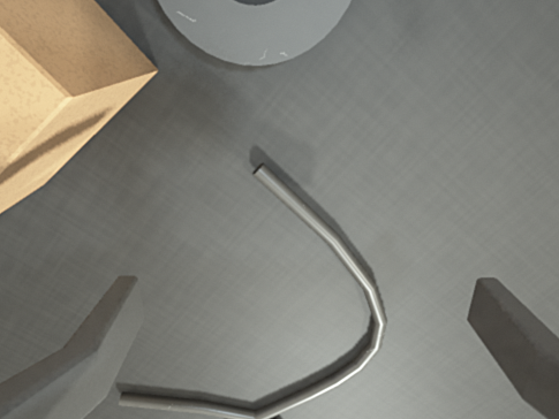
Can you tell how much farther the camera is from point <326, 376> than from point <342, 225>? roughly 0.037 meters
Can you tell how much farther the camera is from point <318, 303> than from point <467, 166>? roughly 0.029 meters
Can you tell how much farther the camera is from point <450, 222> than from point <420, 90>? roughly 0.025 meters
